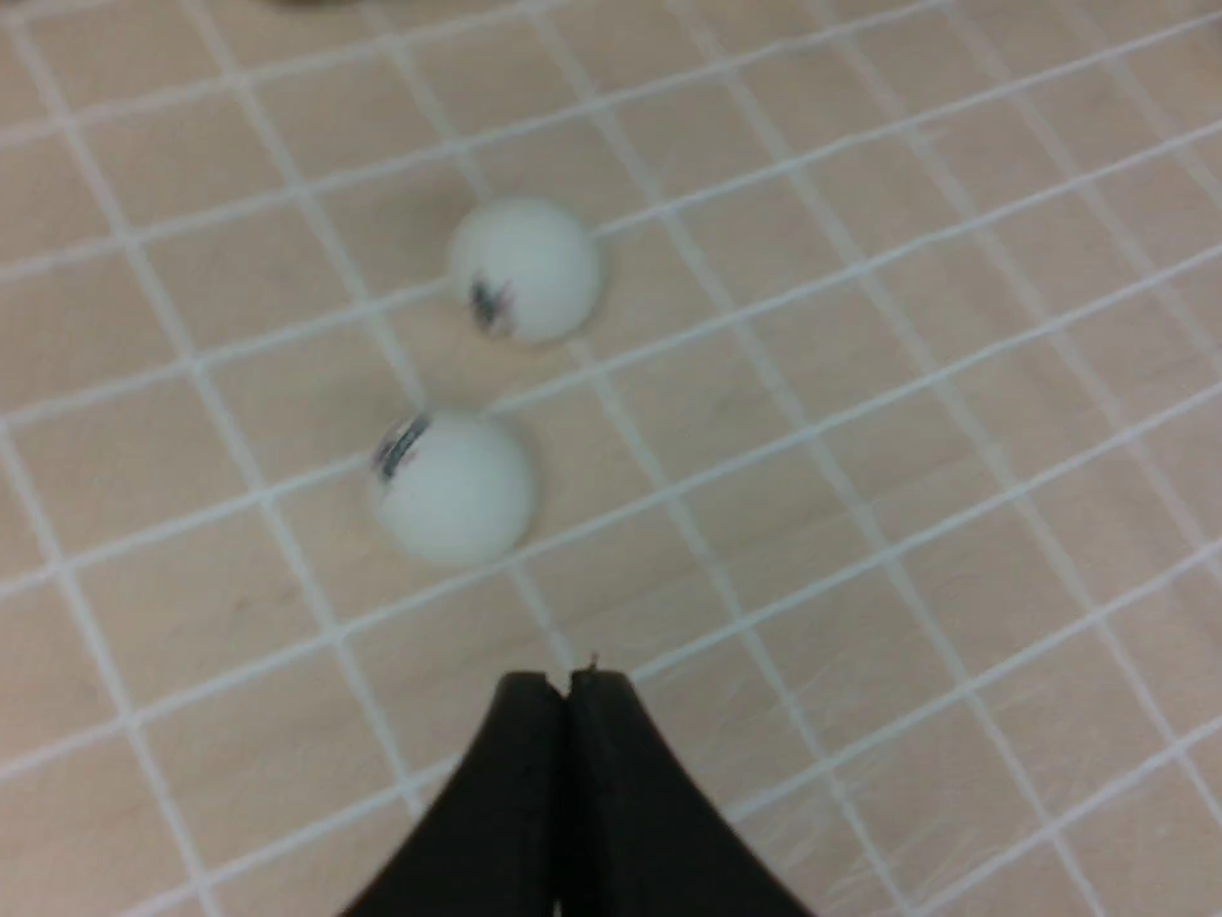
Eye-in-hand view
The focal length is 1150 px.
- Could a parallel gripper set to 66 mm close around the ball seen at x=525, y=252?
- Yes
